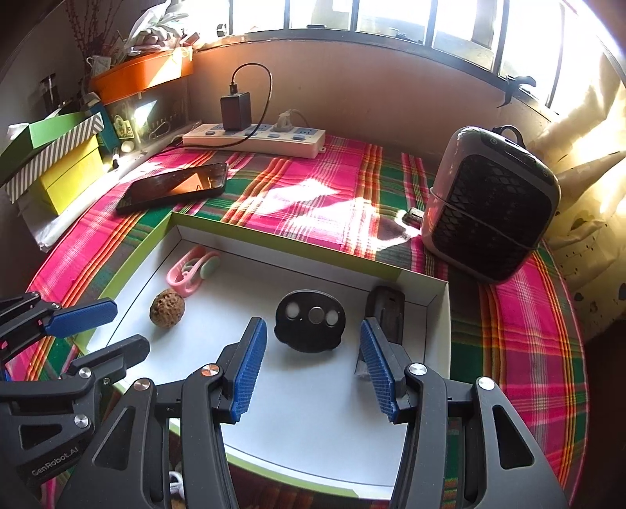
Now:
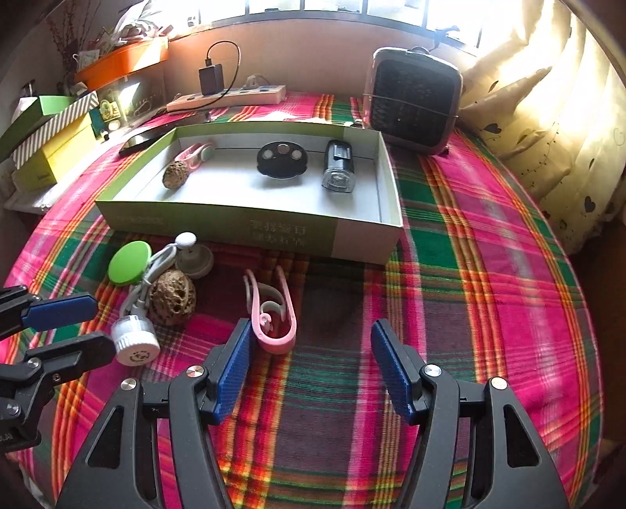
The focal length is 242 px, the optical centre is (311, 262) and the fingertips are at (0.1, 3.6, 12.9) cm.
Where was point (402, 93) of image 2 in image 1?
[485, 207]
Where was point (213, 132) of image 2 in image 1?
[220, 232]
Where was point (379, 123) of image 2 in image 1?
[444, 240]
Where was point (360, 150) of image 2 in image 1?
[414, 296]
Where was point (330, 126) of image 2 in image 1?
[383, 263]
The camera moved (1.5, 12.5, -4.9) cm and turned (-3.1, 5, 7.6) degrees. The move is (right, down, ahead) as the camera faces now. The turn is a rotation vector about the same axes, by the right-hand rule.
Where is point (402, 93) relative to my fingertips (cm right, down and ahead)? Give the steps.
Same point in image 1: (485, 207)
Lens distortion: too large to triangulate
Depth by eye ~ 21.3 cm
Right of the camera ~ 10.5 cm
Down from the camera ~ -19.5 cm
From the fingertips = (right, down, depth) - fingertips = (10.5, -19.5, 21.3) - (0.1, 3.6, 12.9) = (10.4, -23.1, 8.4) cm
Is that point where the fingertips would close? no
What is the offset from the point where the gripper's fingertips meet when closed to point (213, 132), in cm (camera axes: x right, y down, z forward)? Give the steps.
Same point in image 1: (220, 232)
Lens distortion: too large to triangulate
Depth by eye ~ 23.0 cm
Right of the camera ~ -11.2 cm
Down from the camera ~ -14.9 cm
From the fingertips = (right, down, depth) - fingertips = (-11.2, -14.9, 23.0) - (0.1, 3.6, 12.9) = (-11.3, -18.5, 10.1) cm
Is that point where the fingertips would close? no
